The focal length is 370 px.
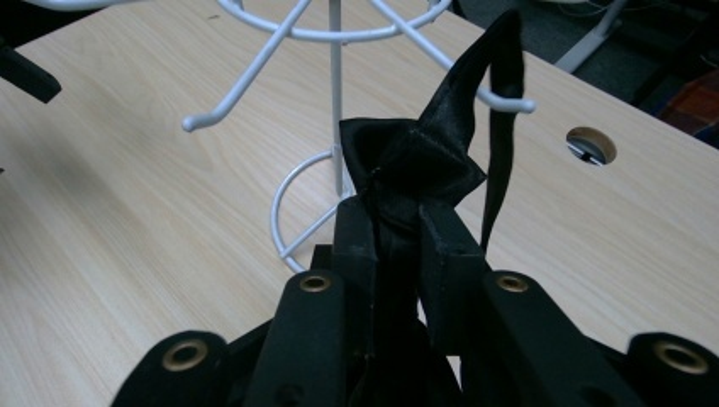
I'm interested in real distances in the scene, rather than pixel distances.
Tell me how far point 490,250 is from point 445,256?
253mm

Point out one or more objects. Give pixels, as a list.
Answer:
- black satin bow tie (419, 167)

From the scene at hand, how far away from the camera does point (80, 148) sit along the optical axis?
1.147ft

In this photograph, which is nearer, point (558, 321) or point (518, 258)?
point (558, 321)

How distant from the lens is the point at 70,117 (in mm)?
368

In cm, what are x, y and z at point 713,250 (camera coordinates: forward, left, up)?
(31.3, -30.3, -4.0)

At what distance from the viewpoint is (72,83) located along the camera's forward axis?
0.39 metres

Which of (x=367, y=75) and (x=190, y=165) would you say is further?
(x=367, y=75)

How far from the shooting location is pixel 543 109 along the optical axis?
38.8 centimetres

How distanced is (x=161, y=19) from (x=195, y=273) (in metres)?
0.34

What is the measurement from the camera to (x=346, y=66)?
16.27 inches

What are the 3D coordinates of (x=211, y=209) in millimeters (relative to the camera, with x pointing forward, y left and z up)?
(321, 129, -6)

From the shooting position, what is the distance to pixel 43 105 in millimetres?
374

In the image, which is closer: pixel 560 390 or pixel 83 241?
pixel 560 390

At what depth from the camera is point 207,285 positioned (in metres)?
0.29

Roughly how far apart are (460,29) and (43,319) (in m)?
0.50

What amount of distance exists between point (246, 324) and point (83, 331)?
0.389 ft

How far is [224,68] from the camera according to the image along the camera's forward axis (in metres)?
0.41
